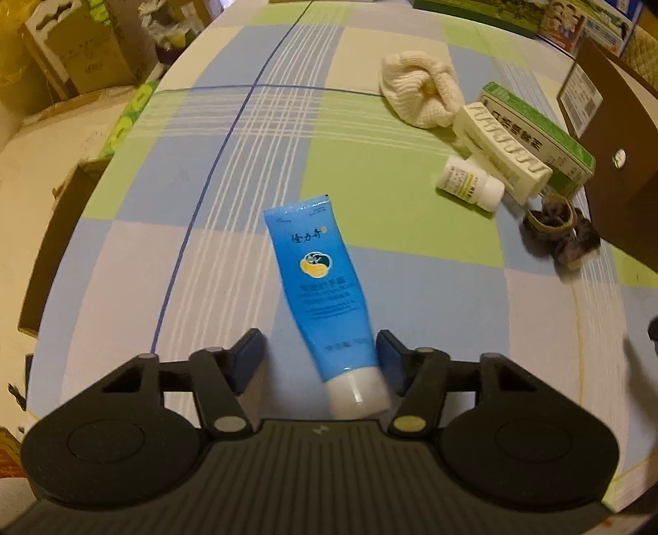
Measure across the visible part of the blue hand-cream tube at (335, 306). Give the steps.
Physical size ≈ 3.9 cm
Opposite edges: (295, 320), (363, 297)
Size in pixels = √((363 − 295)² + (320 − 297)²) = 72 px
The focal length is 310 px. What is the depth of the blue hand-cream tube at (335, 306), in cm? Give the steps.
Distance from the camera = focal length × physical size / size in pixels = 310 × 3.9 / 72 = 16.8 cm
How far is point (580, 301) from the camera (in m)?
0.174
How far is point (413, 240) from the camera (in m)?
0.196
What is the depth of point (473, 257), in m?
0.190
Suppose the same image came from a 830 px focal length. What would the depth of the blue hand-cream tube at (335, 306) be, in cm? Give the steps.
Distance from the camera = focal length × physical size / size in pixels = 830 × 3.9 / 72 = 45.0 cm
